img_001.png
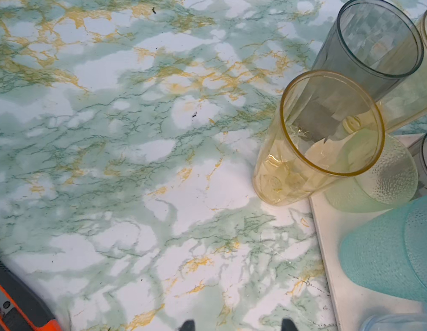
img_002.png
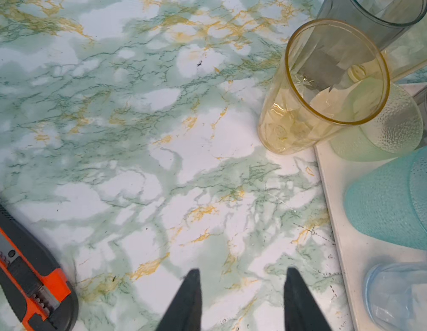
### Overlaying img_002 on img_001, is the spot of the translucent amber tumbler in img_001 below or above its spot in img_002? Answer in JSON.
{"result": "below"}

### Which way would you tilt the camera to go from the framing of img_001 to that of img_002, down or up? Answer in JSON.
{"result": "down"}

